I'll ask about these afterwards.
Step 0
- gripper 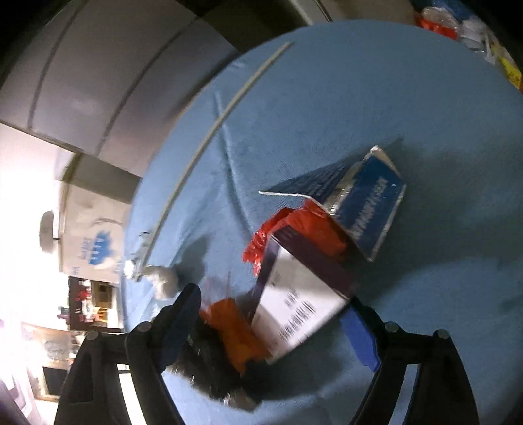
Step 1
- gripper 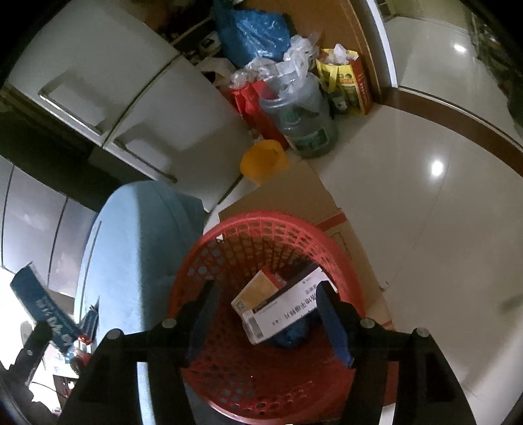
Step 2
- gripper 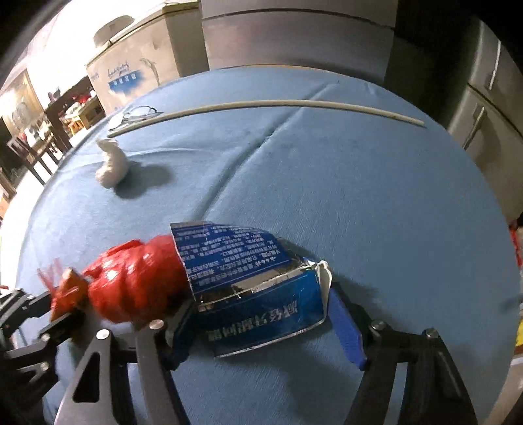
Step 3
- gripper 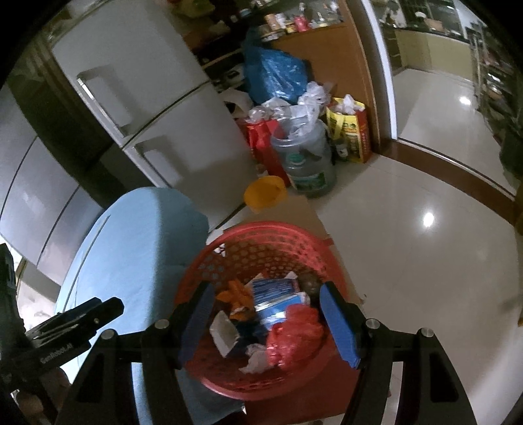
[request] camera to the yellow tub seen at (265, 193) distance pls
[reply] Its depth is about 926 mm.
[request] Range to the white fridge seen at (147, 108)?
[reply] It's roughly 631 mm from the lens.
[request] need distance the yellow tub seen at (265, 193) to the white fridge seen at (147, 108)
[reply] Roughly 674 mm.
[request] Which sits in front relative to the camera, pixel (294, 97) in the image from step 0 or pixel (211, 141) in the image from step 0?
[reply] It's pixel (294, 97) in the image from step 0.
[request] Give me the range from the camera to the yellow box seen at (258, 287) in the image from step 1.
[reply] It's 279 mm away.
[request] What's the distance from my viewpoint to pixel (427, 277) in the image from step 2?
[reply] I'd say 101 mm.
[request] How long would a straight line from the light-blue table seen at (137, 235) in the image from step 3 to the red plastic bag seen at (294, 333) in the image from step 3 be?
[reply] 340 mm
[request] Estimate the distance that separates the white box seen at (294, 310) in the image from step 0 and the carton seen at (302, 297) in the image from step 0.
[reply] It comes to 13 mm.
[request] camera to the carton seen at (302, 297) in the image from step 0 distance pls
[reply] About 95 mm.
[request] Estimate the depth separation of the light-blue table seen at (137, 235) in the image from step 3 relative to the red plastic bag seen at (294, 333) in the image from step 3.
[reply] Estimated 158 mm.
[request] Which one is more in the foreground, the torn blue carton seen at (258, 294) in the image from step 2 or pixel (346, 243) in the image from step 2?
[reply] The torn blue carton seen at (258, 294) in the image from step 2 sits closer.
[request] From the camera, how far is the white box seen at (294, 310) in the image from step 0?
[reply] The white box seen at (294, 310) in the image from step 0 sits about 102 mm away.
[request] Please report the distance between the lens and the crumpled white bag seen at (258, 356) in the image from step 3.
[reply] Approximately 245 mm.
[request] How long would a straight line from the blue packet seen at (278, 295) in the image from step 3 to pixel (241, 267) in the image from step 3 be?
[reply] 106 mm
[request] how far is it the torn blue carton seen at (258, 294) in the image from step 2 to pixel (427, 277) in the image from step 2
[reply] roughly 115 mm
